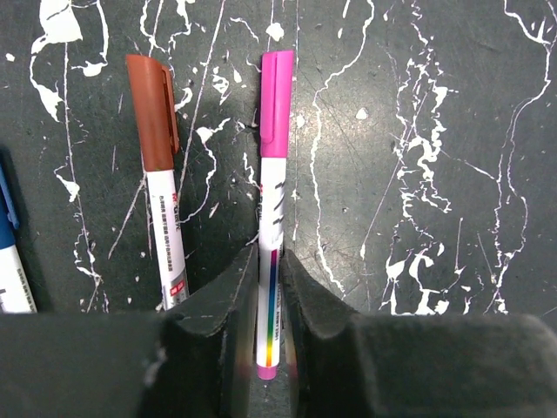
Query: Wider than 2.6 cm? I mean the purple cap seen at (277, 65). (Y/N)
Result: N
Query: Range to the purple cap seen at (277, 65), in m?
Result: 0.124 m
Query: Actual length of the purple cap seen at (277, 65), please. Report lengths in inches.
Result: 1.5 in
